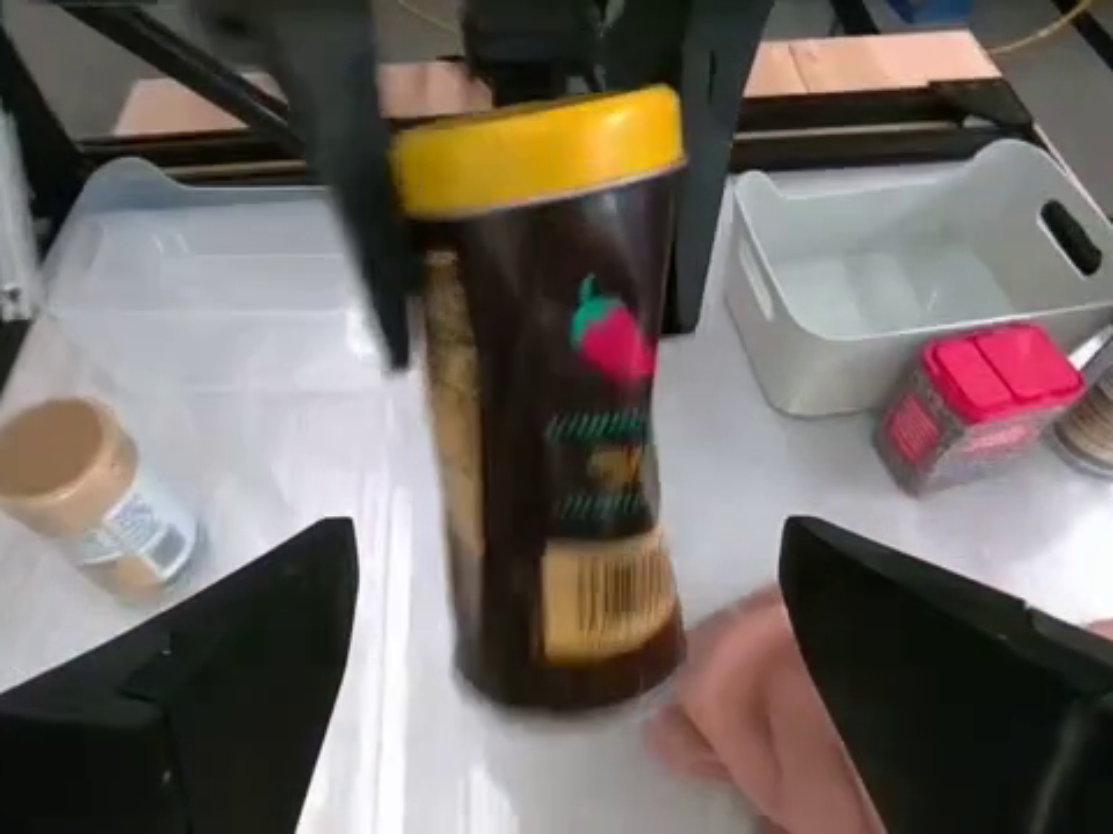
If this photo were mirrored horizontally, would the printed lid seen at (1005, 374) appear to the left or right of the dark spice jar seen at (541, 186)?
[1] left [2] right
[1] left
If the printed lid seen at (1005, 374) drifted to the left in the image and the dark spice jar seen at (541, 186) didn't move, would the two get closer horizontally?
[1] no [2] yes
[2] yes
